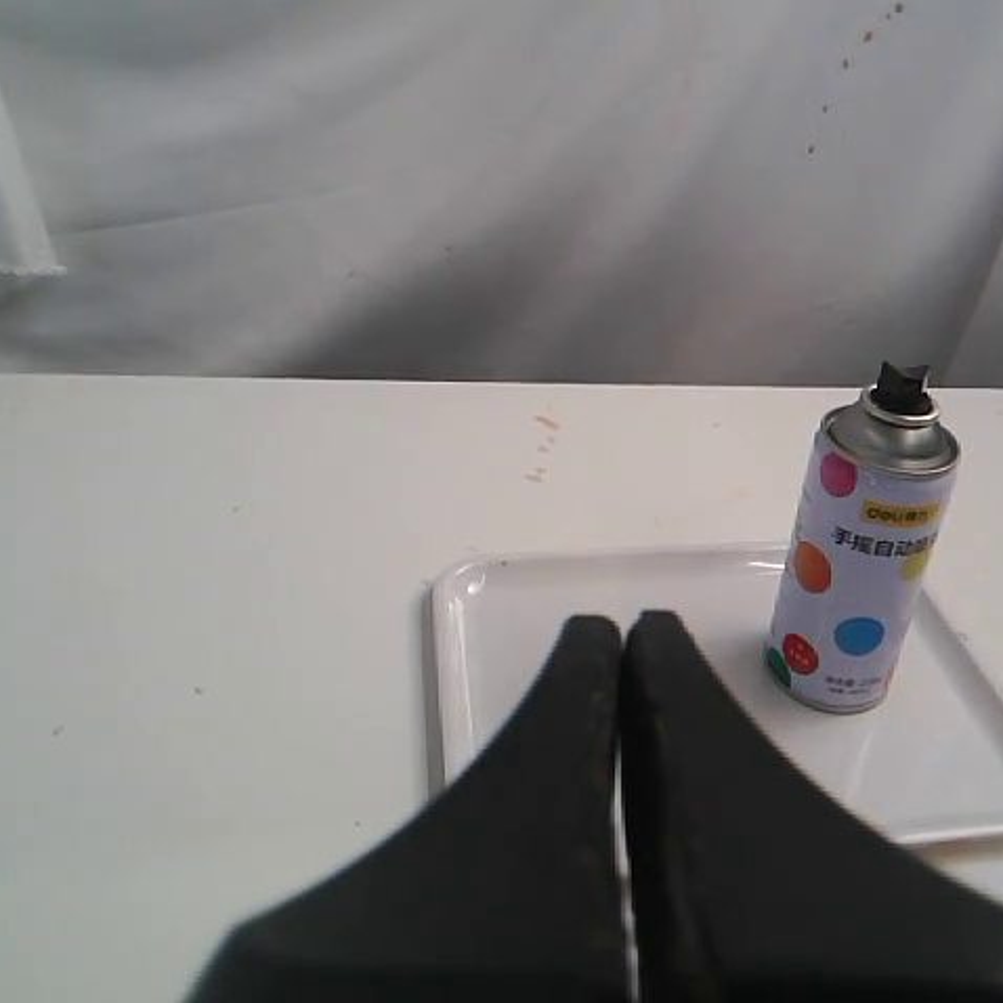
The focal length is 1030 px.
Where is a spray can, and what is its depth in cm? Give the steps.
Position in the image: (880, 477)
Edges: (796, 519), (931, 553)
Size in pixels = √((931 - 796)² + (553 - 519)²) = 139 px
Physical size ≈ 5.9 cm
Depth = focal length · physical size / size in pixels = 1030 · 5.9 / 139 = 43.7 cm
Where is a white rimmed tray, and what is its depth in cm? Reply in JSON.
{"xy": [941, 766], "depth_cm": 46.4}
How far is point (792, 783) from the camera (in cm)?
8.1
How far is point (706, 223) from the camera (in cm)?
84.4
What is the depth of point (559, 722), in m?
0.09
